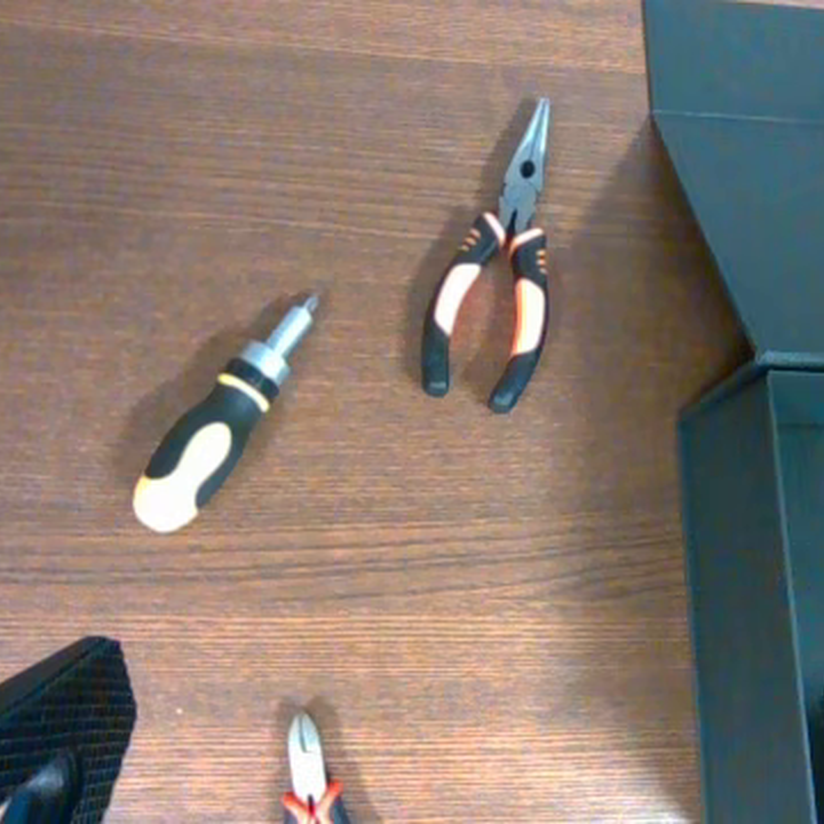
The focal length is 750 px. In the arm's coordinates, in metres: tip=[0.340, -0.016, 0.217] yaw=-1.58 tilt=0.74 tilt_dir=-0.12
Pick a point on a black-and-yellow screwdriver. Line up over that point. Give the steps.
Black-and-yellow screwdriver: pixel (218, 413)
Where the gripper would land: (422, 639)
Error right in the picture ≈ -0.086 m
Error up in the picture ≈ 0.087 m
Picture right, in the arm's axes = (cos(yaw), sin(yaw)) = (cos(-1.58), sin(-1.58)) = (-0.009, -1.000)
Picture up, in the arm's axes = (-sin(yaw), cos(yaw)) = (1.000, -0.009)
Move = error right × picture right + error up × picture up = -0.086 × (-0.009, -1.000) + 0.087 × (1.000, -0.009) = (0.088, 0.085) m
Target = tip + move = (0.340, -0.016) + (0.088, 0.085) = (0.428, 0.069) m
Length of the move = √(0.088² + 0.085²) = 0.122 m
Lined up before moving (within 0.02 m)? 0.122 ≥ 0.02, so no
